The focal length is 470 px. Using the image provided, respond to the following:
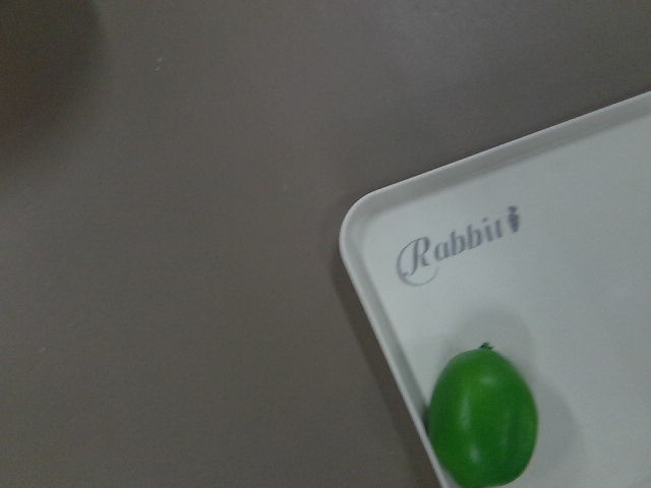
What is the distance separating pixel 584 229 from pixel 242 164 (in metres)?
0.221

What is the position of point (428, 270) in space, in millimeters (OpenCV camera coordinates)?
(63, 15, 291)

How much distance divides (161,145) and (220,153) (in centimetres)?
3.8

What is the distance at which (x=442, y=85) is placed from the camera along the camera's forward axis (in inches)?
12.60

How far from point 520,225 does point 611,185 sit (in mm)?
68

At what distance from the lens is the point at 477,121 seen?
31.5 centimetres

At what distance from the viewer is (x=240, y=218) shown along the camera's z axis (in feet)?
0.971

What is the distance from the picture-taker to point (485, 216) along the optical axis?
299 millimetres

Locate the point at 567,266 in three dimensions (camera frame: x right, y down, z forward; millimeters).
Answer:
(149, 12, 293)

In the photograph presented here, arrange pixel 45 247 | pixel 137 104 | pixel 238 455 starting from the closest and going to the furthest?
1. pixel 238 455
2. pixel 45 247
3. pixel 137 104

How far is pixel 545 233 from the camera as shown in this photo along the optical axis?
0.298m

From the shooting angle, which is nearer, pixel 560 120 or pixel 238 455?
pixel 238 455

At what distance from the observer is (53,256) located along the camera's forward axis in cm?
28.7

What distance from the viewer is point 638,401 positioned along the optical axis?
277 mm

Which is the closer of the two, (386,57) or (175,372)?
(175,372)

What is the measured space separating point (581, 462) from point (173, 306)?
0.829 ft

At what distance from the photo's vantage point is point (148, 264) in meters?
0.288

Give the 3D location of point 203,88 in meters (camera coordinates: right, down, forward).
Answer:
(-0.081, -0.105, 0.314)

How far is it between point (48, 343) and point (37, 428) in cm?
4.7

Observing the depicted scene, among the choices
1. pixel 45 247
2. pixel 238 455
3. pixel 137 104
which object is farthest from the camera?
pixel 137 104

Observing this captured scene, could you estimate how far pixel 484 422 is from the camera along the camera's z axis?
0.232m

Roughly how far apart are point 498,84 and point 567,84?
0.047m

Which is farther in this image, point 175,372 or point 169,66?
point 169,66
